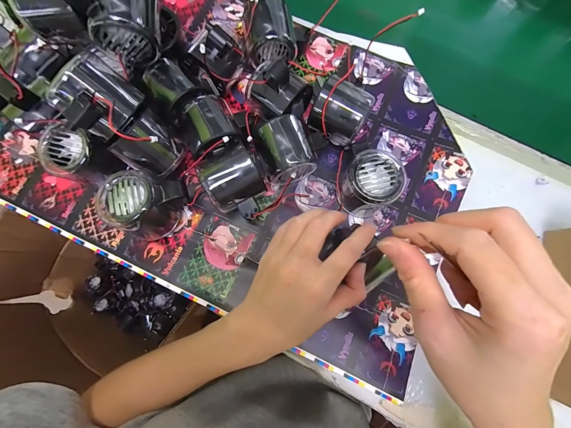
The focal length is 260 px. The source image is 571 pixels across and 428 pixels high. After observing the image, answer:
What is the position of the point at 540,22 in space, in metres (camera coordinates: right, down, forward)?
(0.487, -0.366, 0.500)

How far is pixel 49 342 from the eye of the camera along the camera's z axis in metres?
0.63

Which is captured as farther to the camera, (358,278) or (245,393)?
(245,393)

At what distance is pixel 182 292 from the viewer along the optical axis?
271 mm

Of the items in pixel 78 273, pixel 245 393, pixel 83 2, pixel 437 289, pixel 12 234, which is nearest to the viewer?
pixel 437 289

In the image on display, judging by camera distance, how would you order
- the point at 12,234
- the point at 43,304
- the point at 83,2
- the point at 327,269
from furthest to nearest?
1. the point at 43,304
2. the point at 12,234
3. the point at 83,2
4. the point at 327,269

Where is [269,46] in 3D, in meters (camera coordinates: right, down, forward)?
(-0.018, -0.186, 0.290)

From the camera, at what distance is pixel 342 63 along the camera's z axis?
33.6cm

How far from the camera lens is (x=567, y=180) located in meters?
0.31

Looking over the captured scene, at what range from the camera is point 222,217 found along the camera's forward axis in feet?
0.96

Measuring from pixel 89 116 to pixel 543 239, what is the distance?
0.46 m

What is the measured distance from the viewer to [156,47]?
0.817 feet

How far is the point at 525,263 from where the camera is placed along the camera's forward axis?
0.380 feet

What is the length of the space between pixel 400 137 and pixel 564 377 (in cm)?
28.2

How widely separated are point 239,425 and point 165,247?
7.23 inches

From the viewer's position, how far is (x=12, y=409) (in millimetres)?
200

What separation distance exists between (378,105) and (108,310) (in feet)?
3.08

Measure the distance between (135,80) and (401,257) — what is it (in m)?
0.30

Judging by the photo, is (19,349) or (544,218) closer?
(544,218)

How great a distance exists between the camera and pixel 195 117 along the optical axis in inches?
10.36

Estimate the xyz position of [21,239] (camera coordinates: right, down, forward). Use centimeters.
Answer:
(-57.5, 5.6, 56.9)

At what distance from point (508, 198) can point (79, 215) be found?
0.48 metres
